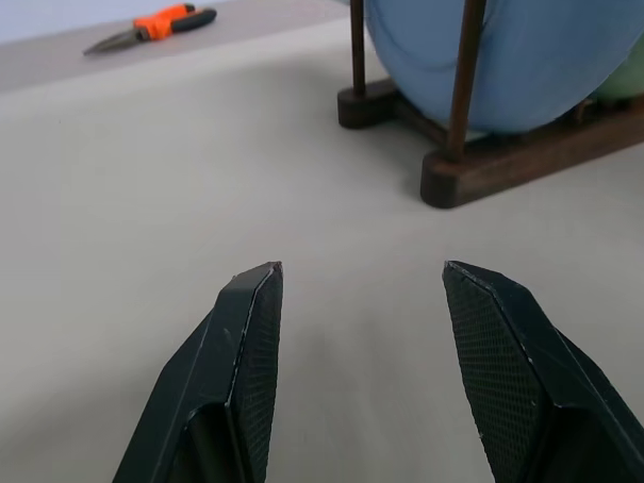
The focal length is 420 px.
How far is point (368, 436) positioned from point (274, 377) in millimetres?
50

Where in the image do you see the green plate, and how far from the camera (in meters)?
(639,72), 0.193 meters

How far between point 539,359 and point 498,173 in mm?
156

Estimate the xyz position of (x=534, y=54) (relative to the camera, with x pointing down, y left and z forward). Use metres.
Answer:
(-0.069, -0.078, 0.152)

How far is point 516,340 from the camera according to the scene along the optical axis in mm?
67

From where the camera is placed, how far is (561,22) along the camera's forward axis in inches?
5.59

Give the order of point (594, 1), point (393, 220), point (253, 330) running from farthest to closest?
point (393, 220) → point (594, 1) → point (253, 330)

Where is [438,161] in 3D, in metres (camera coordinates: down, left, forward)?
(-0.038, -0.054, 0.197)

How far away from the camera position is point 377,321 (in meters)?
0.15

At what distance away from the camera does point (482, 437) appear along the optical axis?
3.16 inches

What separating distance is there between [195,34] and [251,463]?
497 millimetres

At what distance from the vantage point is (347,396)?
0.423 ft

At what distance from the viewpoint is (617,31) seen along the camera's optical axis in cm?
14.3

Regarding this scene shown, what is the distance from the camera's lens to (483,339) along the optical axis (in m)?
0.08

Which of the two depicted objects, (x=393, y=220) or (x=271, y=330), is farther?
(x=393, y=220)

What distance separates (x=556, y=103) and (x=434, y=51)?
0.06 meters

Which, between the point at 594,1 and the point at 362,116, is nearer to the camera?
the point at 594,1

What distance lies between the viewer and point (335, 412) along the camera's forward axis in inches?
4.93
